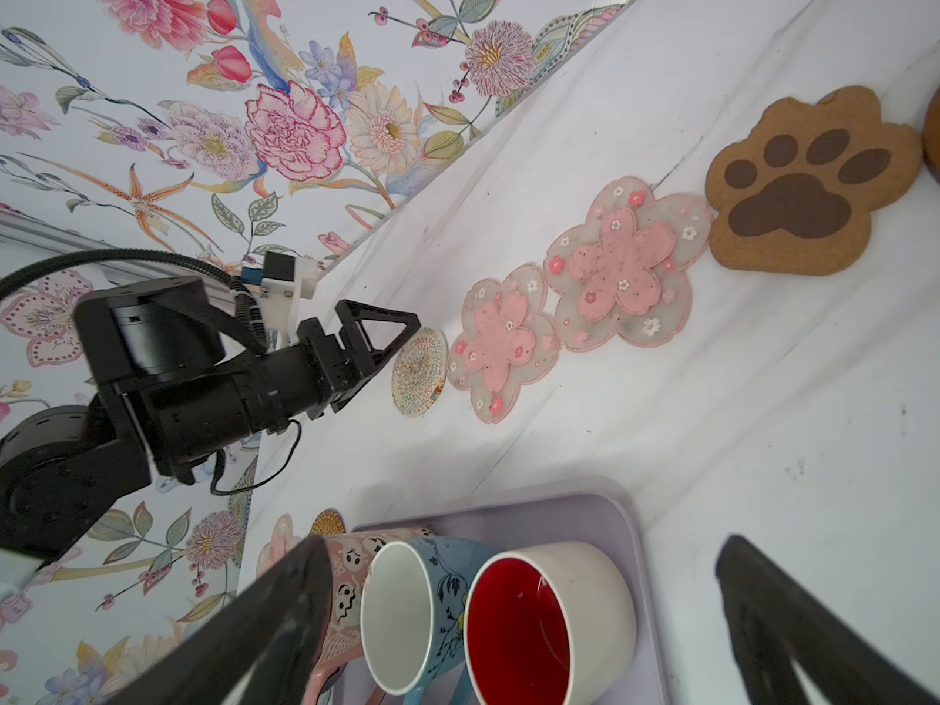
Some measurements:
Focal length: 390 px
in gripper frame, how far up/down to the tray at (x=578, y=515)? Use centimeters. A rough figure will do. down by 16
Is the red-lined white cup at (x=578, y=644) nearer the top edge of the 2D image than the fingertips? no
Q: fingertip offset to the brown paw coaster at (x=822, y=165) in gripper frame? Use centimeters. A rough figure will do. right by 20, up by 6, forward by 21
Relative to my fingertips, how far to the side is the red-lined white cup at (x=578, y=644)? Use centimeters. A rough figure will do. right by 3
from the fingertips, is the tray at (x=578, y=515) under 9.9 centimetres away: no
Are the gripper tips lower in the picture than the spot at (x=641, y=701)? no
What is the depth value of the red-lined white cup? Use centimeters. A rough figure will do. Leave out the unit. 21
